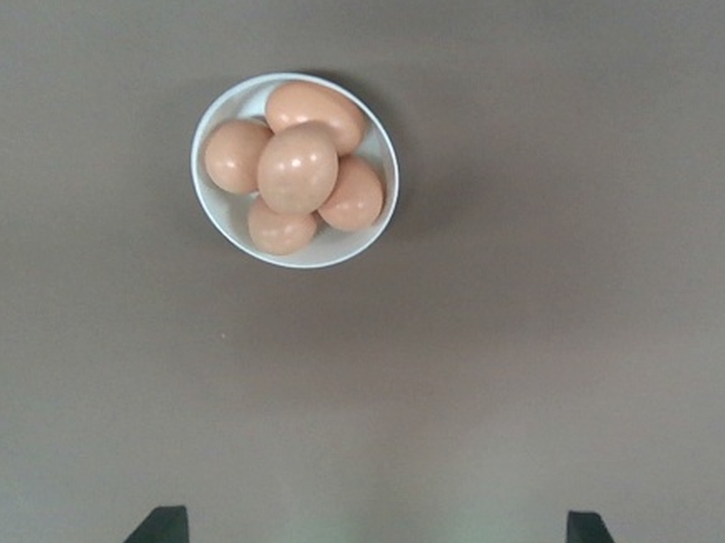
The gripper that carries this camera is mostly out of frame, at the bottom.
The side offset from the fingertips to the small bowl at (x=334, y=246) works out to 1.7 inches left.
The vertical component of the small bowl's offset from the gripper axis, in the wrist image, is 2.3 inches up.
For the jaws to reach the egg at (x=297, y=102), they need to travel 2.3 inches left, 5.5 inches up and 8.1 inches forward.
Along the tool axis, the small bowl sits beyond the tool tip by 9.9 inches.
